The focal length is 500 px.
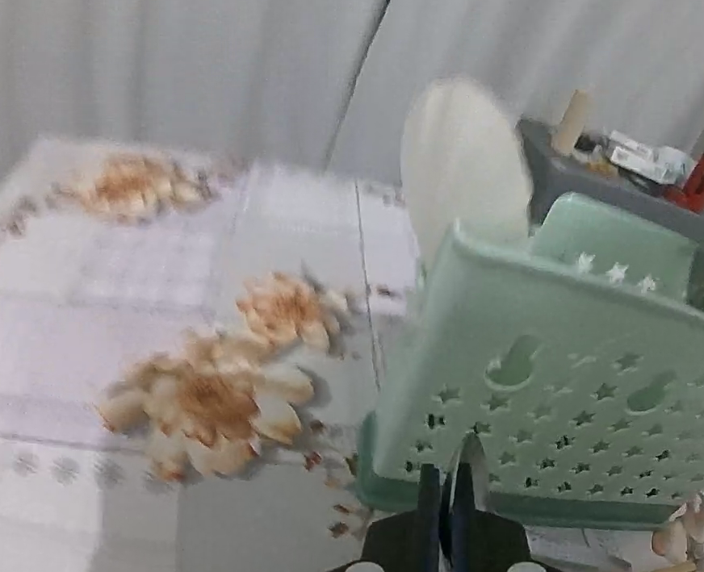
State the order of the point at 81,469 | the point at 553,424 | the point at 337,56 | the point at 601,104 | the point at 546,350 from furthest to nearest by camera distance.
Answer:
the point at 601,104 → the point at 337,56 → the point at 81,469 → the point at 553,424 → the point at 546,350

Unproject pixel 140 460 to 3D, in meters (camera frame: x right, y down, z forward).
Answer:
(-0.102, 0.076, 0.207)

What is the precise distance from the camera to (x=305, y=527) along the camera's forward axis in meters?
0.198

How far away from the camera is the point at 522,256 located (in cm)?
13.0

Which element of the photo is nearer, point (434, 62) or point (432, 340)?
point (432, 340)

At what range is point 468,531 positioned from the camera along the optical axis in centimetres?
8.5

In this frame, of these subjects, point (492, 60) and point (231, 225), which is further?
point (492, 60)

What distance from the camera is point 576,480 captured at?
0.194 metres

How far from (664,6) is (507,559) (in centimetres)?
141.6

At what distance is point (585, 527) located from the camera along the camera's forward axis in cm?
21.2

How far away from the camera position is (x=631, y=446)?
0.579ft

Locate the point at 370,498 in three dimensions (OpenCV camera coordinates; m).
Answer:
(0.006, 0.095, 0.210)

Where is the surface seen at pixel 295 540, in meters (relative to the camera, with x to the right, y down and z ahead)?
(-0.028, 0.107, 0.192)

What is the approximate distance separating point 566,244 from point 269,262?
0.212 m

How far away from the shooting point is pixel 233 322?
0.293 metres

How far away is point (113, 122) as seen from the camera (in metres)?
1.076

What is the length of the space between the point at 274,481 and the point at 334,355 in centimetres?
9.2

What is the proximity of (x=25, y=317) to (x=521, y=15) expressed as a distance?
1.132 meters

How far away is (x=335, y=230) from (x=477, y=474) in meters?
0.306

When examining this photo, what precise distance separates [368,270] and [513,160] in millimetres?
239

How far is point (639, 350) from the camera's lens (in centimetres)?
14.4

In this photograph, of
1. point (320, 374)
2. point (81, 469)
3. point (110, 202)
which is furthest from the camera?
point (110, 202)

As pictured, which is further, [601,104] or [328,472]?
[601,104]
